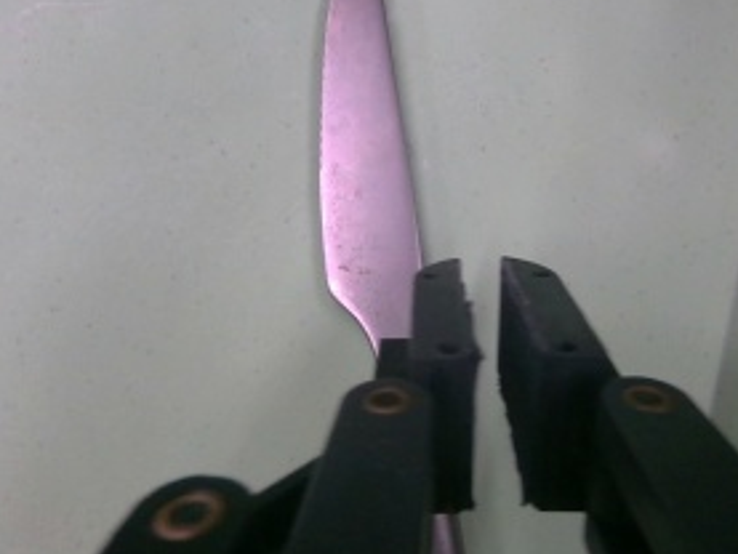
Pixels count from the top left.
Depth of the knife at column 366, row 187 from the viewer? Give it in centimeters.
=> 13.5
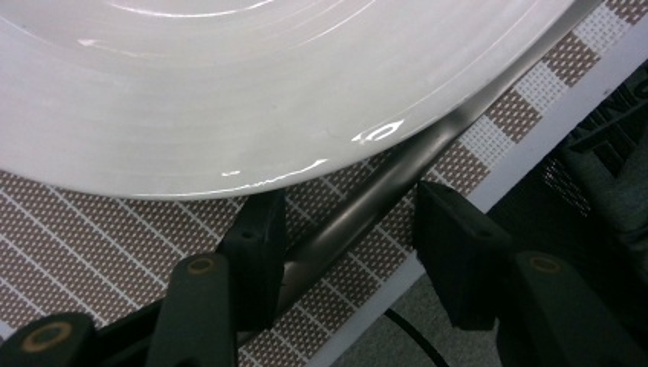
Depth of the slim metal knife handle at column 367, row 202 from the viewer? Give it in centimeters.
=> 10.6
